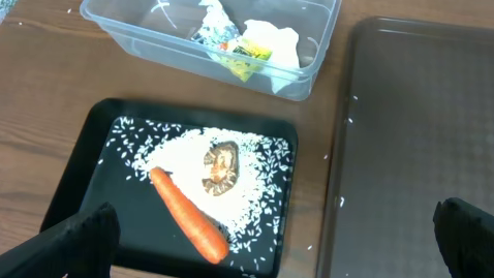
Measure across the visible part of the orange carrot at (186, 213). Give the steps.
Real size ~ 13.5 cm
Edge pixels: (152, 170), (222, 258)
Size in pixels = sqrt((222 - 152)**2 + (258 - 170)**2) = 112 px
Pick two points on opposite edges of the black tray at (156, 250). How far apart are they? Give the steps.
Real size ~ 27.1 cm
Edge pixels: (63, 174), (286, 207)
Size in pixels = sqrt((286 - 63)**2 + (207 - 174)**2) = 225 px
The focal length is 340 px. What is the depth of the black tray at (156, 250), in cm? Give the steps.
Depth = focal length * real size / size in pixels = 340 * 27.1 / 225 = 41.0 cm
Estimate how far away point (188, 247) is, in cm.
38.2
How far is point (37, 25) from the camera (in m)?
0.546
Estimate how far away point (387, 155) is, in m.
0.415
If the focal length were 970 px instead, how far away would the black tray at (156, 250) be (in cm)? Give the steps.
Depth = focal length * real size / size in pixels = 970 * 27.1 / 225 = 116.8 cm
